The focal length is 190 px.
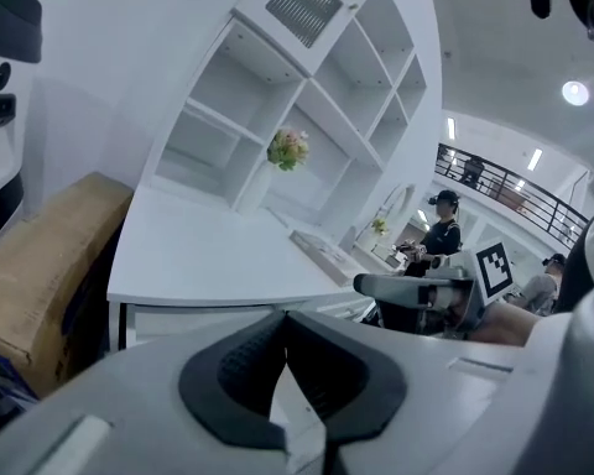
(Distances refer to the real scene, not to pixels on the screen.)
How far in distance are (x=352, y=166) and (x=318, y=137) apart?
33.2 cm

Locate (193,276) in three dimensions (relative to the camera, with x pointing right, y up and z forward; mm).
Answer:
(-163, -64, 271)

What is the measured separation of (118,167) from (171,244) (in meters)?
0.519

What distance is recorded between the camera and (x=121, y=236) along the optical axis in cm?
23.1

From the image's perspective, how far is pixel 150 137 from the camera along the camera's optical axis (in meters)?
0.493

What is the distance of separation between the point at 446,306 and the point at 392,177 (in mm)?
1738

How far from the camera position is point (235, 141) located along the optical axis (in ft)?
2.296

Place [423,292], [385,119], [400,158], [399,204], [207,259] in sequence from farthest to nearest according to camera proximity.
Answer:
[399,204], [400,158], [385,119], [207,259], [423,292]

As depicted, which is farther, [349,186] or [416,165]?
[416,165]

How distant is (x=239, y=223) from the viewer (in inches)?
22.34

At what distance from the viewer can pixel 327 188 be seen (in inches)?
46.50

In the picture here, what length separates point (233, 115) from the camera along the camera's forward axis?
61.9cm

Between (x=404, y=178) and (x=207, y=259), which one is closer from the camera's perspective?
(x=207, y=259)

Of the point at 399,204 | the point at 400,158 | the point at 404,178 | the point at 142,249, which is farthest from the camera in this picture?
the point at 399,204

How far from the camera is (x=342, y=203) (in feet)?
3.799

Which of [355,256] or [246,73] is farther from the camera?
[355,256]

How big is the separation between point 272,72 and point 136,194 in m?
0.579

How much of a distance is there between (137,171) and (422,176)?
8.805ft

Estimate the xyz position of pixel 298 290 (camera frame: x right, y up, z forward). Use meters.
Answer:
(0.005, -0.121, 0.422)

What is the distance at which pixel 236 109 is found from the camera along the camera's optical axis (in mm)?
612

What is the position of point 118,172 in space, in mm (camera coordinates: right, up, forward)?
(-646, 225, 483)

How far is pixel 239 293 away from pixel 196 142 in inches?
24.91

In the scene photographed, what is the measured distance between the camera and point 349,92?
837mm
